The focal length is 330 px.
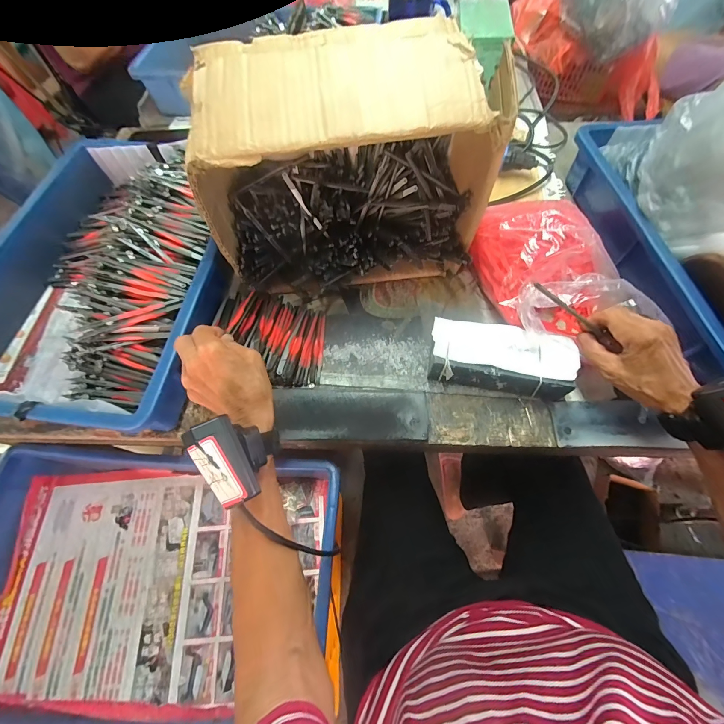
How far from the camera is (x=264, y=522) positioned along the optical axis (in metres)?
0.273

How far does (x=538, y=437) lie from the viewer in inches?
14.58

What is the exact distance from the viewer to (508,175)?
0.539m

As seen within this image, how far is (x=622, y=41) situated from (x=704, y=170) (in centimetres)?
54.8

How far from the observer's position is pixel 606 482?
0.895 metres

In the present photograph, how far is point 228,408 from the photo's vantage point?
0.300 metres

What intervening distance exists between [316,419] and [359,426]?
0.163 ft

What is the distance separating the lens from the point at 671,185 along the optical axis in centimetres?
38.0

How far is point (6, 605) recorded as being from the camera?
400mm

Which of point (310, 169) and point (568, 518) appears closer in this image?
point (310, 169)

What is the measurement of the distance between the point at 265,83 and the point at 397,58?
0.377 feet

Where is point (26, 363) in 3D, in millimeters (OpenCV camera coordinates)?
(-425, 2, 417)

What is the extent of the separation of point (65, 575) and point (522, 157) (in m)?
0.865

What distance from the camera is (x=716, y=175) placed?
1.121ft

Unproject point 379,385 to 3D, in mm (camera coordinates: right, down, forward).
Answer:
(21, 28, 398)

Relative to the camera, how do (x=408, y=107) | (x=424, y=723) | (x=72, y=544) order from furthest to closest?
1. (x=72, y=544)
2. (x=408, y=107)
3. (x=424, y=723)

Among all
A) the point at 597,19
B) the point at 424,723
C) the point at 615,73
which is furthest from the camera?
the point at 615,73

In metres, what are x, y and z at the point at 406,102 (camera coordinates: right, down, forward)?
(0.038, -0.219, 0.278)

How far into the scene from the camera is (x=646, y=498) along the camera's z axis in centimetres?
86.1

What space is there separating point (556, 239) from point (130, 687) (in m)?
0.690

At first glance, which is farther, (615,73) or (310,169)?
(615,73)

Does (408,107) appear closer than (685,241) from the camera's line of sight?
Yes

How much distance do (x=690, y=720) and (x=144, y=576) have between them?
0.527 metres
